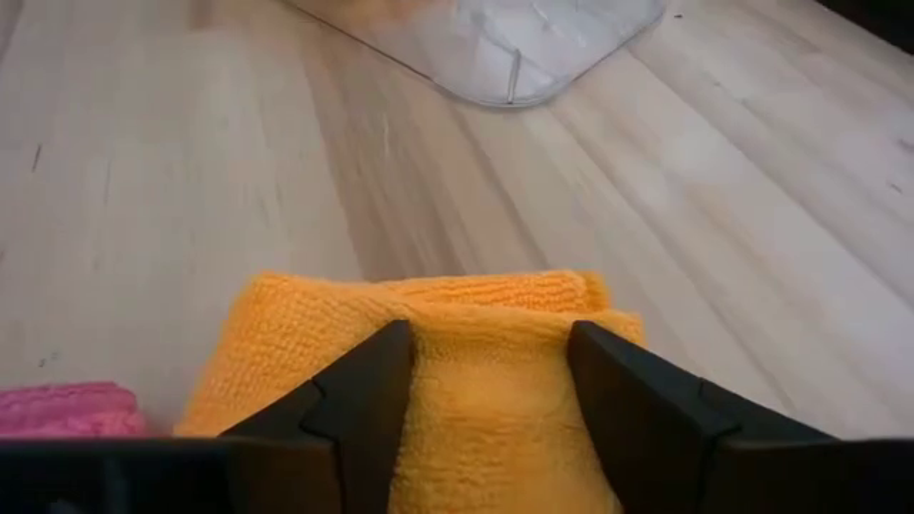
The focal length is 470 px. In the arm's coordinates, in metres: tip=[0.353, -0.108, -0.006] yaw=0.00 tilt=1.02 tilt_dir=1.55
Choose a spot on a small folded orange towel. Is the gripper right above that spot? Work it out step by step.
Small folded orange towel: at (486, 427)
Spot straight below the gripper: (498, 339)
Offset right in the image ≈ -0.004 m
Offset up in the image ≈ -0.021 m
Image right, in the arm's axes = (cos(yaw), sin(yaw)) = (cos(0.00), sin(0.00)) = (1.000, 0.000)
Image up, in the arm's axes = (-sin(yaw), cos(yaw)) = (0.000, 1.000)
Move = offset right × image right + offset up × image up = -0.004 × (1.000, 0.000) + (-0.021) × (0.000, 1.000) = (-0.004, -0.021) m
Goal = tip + move = (0.353, -0.108) + (-0.004, -0.021) = (0.349, -0.129) m
Distance to move = √((-0.004)² + (-0.021)²) = 0.021 m
Lined up (within 0.02 m)? 0.021 ≥ 0.02, so no
